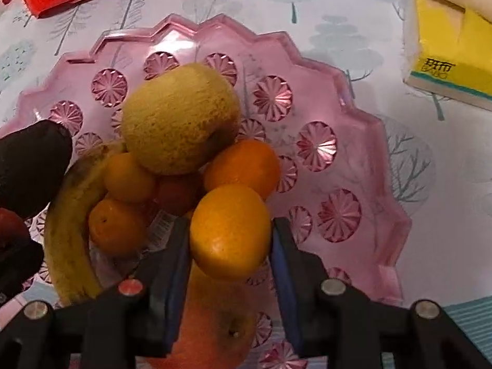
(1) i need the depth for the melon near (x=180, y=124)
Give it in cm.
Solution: 16.0
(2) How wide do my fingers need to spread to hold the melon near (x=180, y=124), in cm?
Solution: 6.7
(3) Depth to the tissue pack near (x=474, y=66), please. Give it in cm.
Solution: 18.7
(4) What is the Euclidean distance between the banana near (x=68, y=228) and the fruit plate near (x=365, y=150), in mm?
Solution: 184
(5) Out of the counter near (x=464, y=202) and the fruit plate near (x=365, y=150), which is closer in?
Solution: fruit plate
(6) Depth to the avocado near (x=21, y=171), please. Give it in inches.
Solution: 6.3
